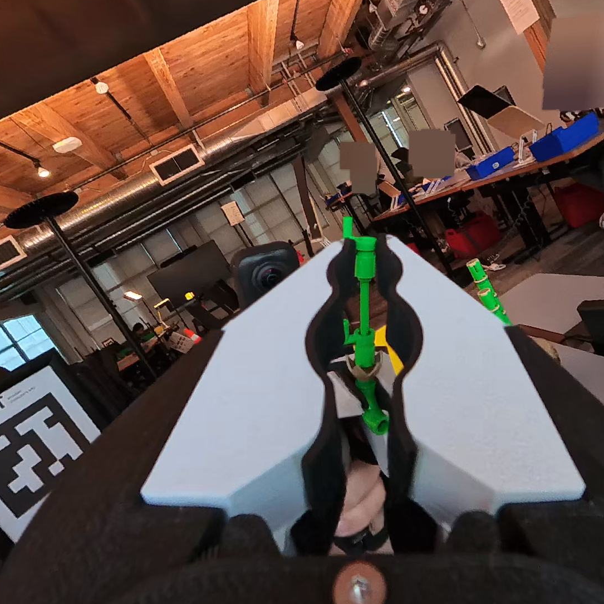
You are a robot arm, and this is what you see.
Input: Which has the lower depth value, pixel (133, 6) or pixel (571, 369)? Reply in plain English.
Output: Pixel (571, 369) is in front.
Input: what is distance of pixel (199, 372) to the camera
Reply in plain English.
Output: 8.9 cm from the camera.
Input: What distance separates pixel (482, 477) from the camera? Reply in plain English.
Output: Its depth is about 6.4 cm.
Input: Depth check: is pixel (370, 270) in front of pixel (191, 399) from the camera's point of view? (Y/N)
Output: N.
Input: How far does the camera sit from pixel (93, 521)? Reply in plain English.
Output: About 6.7 cm from the camera.
